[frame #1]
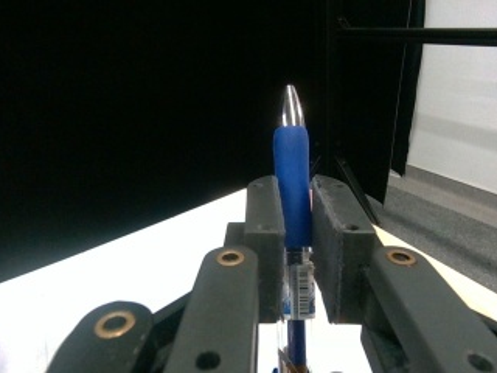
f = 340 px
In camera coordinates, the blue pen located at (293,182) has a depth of 3.8 inches.
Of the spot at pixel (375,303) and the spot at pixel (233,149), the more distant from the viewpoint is the spot at pixel (233,149).
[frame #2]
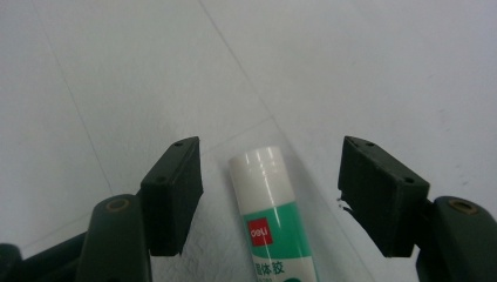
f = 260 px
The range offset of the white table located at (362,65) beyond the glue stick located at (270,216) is 1.9 inches.
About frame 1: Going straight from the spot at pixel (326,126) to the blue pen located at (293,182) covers 50.9 inches.
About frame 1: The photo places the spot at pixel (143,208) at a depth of 44.0 inches.
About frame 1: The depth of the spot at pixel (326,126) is 52.4 inches.
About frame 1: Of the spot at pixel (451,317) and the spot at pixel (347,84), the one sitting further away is the spot at pixel (347,84).
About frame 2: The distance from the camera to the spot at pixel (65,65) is 5.7 inches.
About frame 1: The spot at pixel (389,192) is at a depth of 65.6 inches.
